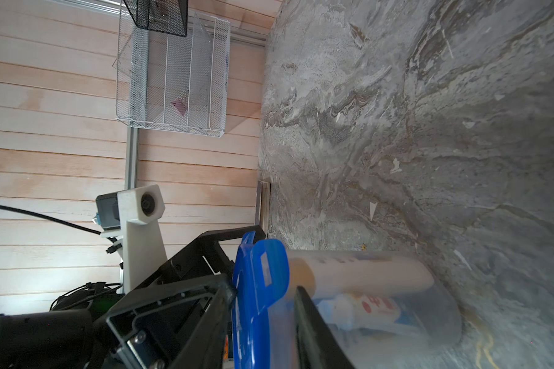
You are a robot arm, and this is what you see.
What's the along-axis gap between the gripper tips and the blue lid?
0.6 inches
